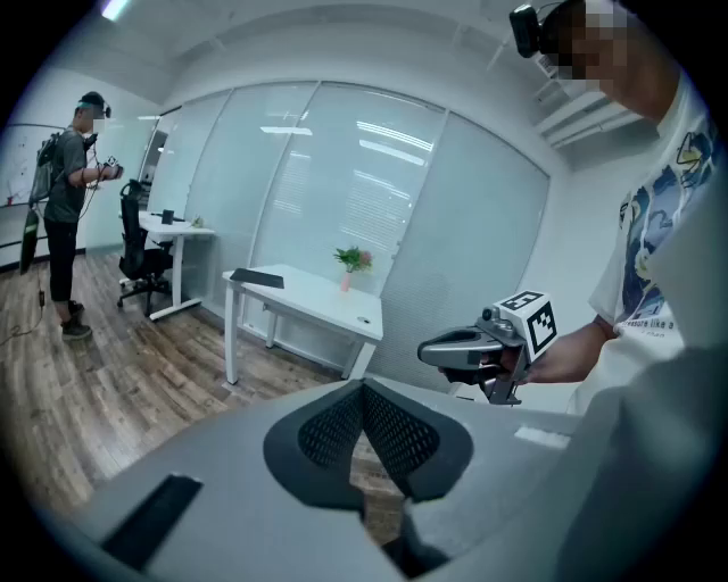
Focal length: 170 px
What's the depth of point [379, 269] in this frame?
Approximately 51.1 in.

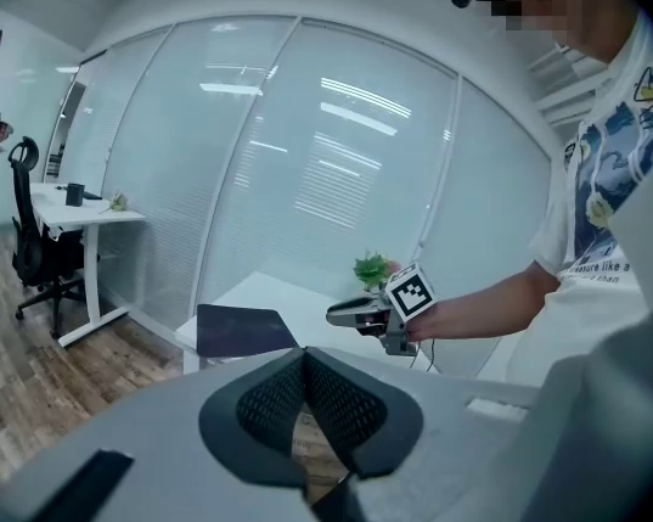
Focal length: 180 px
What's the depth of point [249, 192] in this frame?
Approximately 35.0 in.

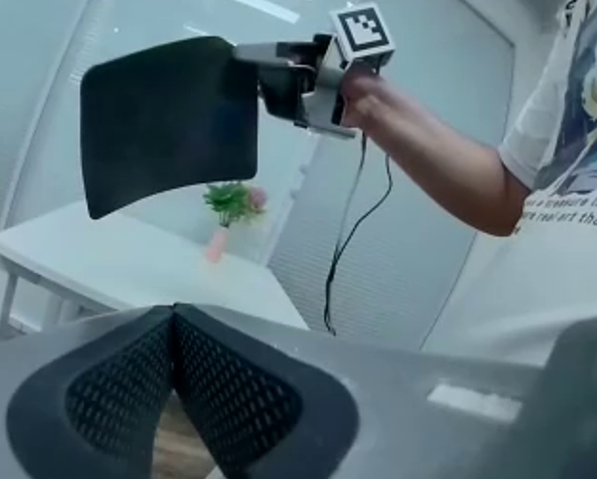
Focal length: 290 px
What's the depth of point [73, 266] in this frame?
Approximately 20.4 in.

